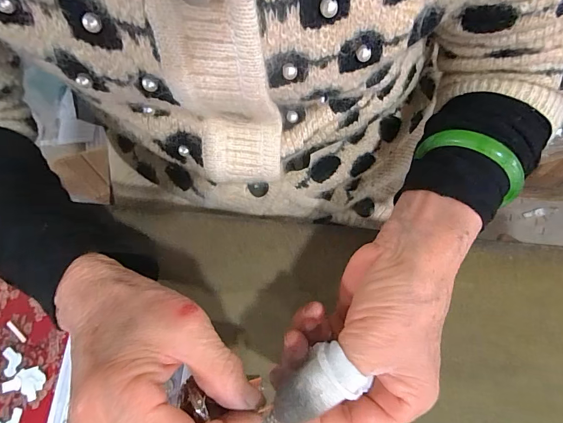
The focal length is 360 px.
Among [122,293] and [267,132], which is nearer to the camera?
[122,293]

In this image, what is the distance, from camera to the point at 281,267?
287mm

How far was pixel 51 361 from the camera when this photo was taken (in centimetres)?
28.0

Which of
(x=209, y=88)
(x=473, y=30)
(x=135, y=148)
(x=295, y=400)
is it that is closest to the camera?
(x=295, y=400)

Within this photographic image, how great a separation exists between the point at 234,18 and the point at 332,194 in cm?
22.2

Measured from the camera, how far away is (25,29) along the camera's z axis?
18.6cm

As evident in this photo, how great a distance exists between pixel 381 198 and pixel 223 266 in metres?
0.196

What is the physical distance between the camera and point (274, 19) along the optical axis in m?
0.167

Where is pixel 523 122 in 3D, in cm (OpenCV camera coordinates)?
(16.1, -5.8, 22.8)

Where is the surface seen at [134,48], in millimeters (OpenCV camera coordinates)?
(-69, -76, 179)

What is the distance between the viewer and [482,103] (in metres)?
0.241

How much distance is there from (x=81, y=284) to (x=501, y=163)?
25.7 centimetres

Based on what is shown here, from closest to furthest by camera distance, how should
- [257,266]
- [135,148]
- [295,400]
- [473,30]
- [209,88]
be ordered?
[295,400]
[209,88]
[473,30]
[257,266]
[135,148]

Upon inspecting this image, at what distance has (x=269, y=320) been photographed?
274mm

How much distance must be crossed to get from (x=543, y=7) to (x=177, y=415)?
0.283 meters

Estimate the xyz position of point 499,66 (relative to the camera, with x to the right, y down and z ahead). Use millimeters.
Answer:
(149, -99, 239)

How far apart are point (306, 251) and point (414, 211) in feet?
0.338

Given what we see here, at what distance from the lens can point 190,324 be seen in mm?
173

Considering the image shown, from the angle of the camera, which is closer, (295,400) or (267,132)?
(295,400)

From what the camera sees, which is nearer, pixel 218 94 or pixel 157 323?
pixel 157 323

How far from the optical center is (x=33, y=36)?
7.38 inches

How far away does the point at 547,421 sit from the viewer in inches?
8.94

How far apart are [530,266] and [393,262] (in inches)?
5.96
